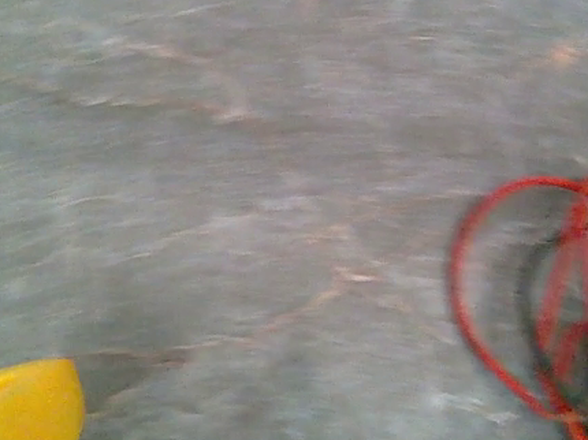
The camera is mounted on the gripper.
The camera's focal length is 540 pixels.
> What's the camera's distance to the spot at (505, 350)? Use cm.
19.4 cm
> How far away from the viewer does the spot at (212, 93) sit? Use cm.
18.4 cm
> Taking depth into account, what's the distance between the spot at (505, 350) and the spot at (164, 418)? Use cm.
11.9 cm
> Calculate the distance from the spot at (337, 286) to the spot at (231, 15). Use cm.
10.4 cm
